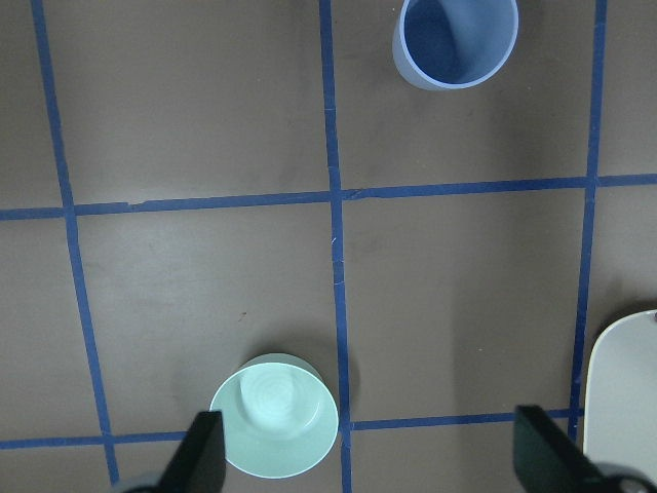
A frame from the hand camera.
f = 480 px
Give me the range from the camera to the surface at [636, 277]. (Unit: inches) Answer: 18.2 inches
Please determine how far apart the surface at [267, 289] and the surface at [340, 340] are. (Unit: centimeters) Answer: 8.8 centimeters
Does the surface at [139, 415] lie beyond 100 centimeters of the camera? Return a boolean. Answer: false
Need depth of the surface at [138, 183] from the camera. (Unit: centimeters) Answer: 43.2 centimeters
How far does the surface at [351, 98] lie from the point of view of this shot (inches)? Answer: 16.5 inches
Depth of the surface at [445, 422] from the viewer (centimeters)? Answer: 49.2 centimeters
